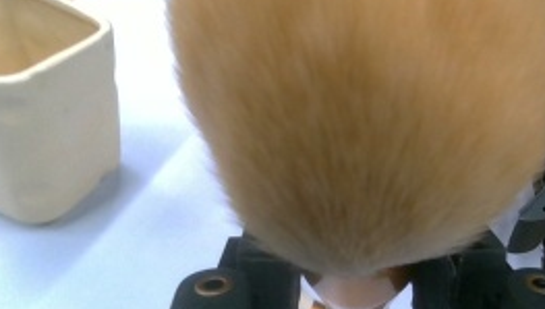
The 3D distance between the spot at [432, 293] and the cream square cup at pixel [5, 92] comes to 20 cm.
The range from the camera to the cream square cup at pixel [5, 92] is 21 cm.
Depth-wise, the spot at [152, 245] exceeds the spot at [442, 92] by 23 cm.
